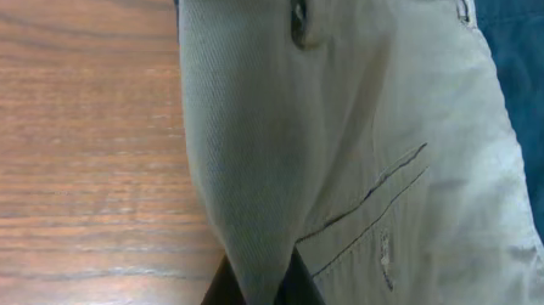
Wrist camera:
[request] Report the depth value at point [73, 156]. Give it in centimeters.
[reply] 25.3 centimeters
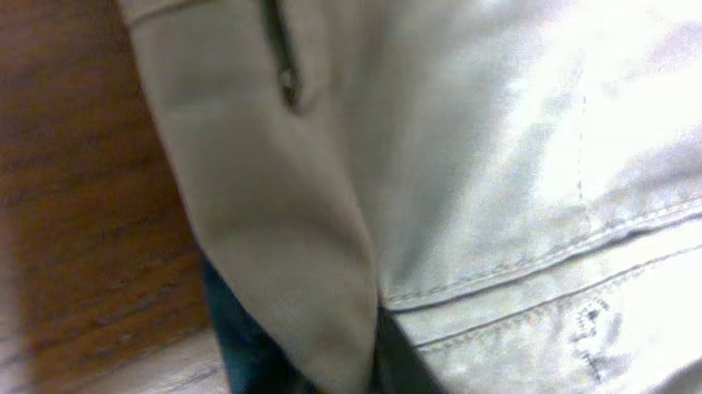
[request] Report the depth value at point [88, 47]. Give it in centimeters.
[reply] 8.2 centimeters
